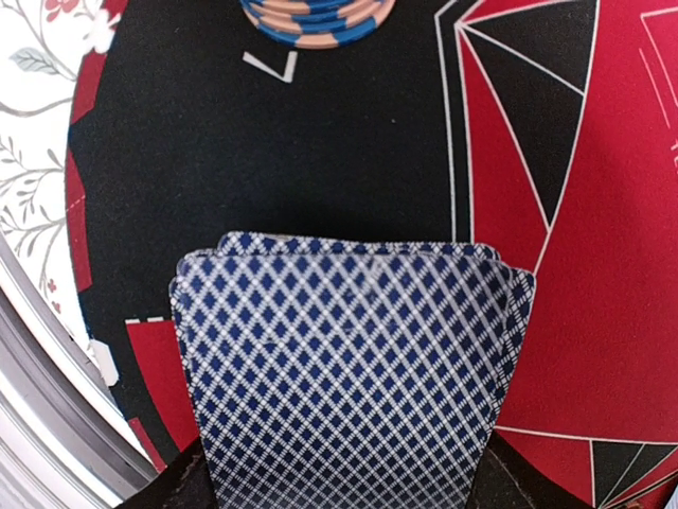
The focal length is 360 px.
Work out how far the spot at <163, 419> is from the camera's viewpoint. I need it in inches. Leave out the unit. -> 3.6
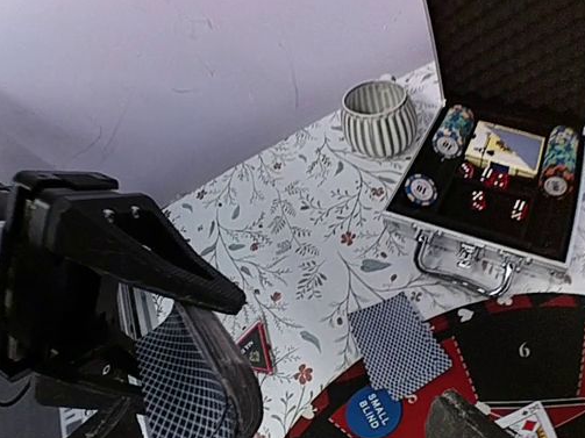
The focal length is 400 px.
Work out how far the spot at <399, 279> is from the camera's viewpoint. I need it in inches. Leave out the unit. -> 15.4
